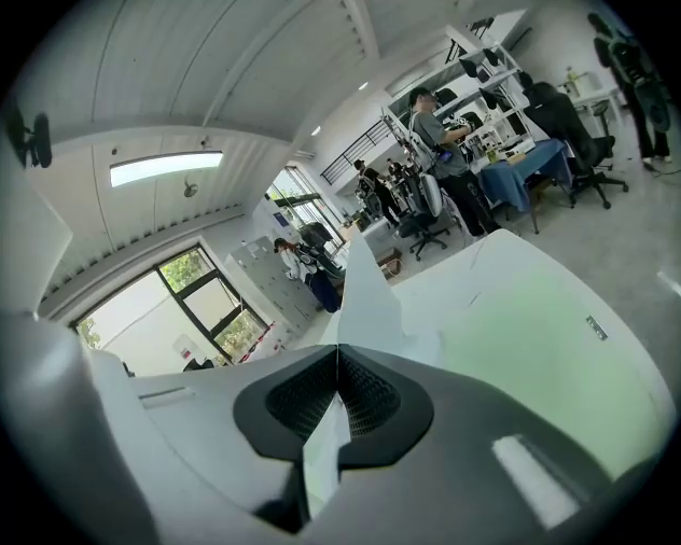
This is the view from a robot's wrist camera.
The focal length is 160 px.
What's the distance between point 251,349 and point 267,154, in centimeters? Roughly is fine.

343

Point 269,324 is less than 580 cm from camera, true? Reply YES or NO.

YES

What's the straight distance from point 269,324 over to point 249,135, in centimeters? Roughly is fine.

313

